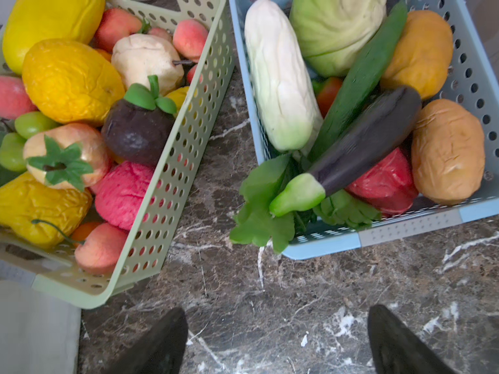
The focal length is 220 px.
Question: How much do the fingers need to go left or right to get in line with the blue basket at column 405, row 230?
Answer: 100 millimetres to the right

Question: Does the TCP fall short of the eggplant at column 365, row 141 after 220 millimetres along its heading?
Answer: no

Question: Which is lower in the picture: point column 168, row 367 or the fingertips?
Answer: point column 168, row 367

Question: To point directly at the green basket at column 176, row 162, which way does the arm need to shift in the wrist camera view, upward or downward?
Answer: up

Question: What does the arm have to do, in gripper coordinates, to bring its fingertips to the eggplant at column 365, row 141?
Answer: 70 millimetres to the right / 44 millimetres up / 106 millimetres forward

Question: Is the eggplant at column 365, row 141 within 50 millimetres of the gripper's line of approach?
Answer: no

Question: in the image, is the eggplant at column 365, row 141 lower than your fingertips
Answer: no

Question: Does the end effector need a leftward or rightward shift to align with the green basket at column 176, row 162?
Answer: left

